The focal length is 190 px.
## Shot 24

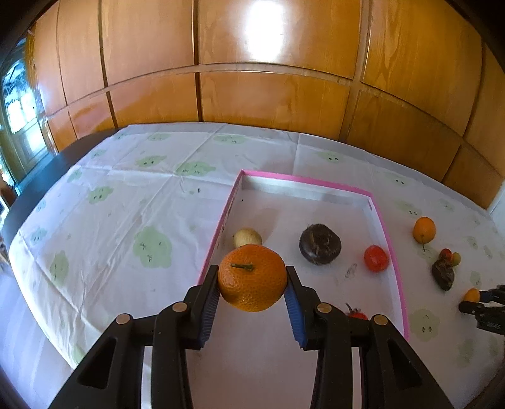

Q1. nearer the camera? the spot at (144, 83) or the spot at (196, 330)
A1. the spot at (196, 330)

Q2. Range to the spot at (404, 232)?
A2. 23.5 centimeters

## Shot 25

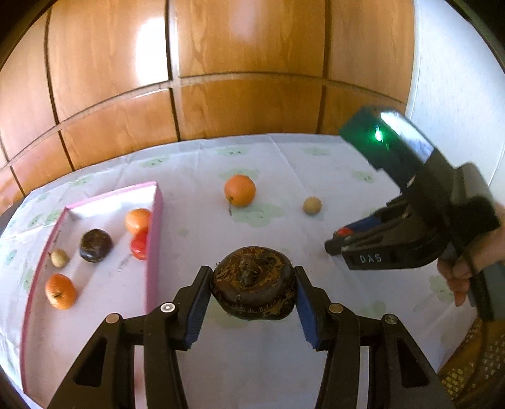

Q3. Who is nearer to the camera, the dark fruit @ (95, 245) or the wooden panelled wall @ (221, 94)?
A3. the dark fruit

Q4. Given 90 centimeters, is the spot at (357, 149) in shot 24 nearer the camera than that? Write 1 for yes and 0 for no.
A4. 1

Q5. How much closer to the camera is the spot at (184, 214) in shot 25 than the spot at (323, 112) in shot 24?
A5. 14.7 centimeters

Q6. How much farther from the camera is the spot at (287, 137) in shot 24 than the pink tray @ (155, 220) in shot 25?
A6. 20.3 centimeters

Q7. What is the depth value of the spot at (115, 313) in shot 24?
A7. 14.5 centimeters

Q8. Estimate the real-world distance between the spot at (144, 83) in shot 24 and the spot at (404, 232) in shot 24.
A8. 73.6 centimeters

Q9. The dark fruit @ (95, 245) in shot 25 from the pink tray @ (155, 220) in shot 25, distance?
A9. 8.1 centimeters

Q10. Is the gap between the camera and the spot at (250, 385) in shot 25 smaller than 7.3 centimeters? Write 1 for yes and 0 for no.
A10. 0

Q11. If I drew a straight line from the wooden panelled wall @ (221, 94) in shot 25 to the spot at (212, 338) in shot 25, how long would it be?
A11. 48.3 centimeters

